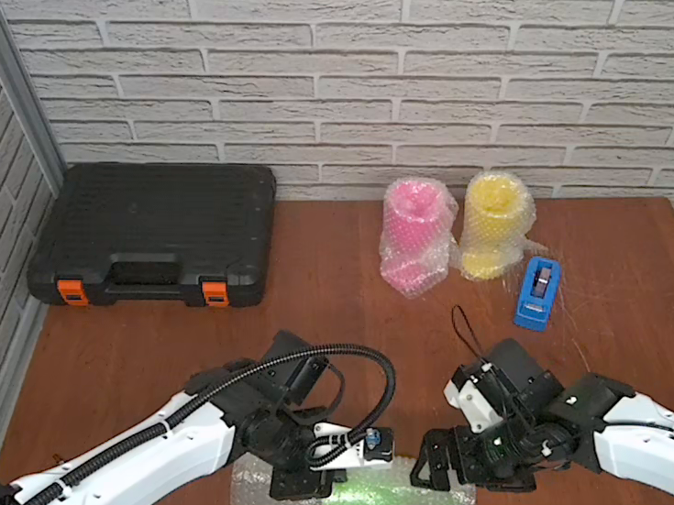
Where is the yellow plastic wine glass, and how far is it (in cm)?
(495, 204), 105.6 cm
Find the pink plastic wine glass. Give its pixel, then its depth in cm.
(416, 216), 97.9 cm
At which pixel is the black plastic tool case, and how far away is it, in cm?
(128, 229), 110.5 cm
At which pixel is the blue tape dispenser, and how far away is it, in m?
(536, 301), 1.052 m
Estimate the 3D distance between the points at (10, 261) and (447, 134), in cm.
74.9
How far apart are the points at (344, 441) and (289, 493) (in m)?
0.096
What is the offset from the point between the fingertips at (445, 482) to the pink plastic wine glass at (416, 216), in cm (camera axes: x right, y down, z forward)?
-2.1, -34.2, 15.6
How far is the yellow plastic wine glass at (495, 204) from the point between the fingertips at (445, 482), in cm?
44.9
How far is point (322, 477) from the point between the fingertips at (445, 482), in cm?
18.4
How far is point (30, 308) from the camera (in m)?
1.127
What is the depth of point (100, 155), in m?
1.190
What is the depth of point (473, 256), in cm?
112.7
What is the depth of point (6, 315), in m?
1.059
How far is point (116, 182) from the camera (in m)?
1.172
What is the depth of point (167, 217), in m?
1.104
